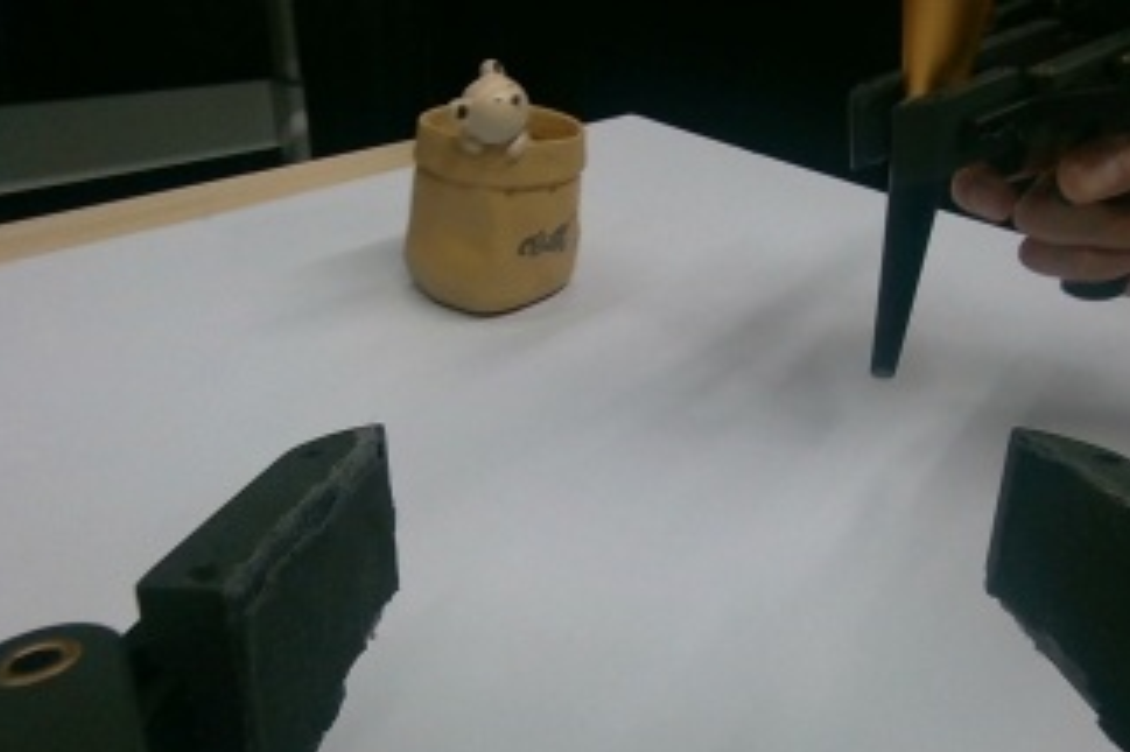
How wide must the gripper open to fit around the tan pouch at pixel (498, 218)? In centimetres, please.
7.3 centimetres
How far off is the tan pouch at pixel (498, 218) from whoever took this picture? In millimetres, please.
325 millimetres
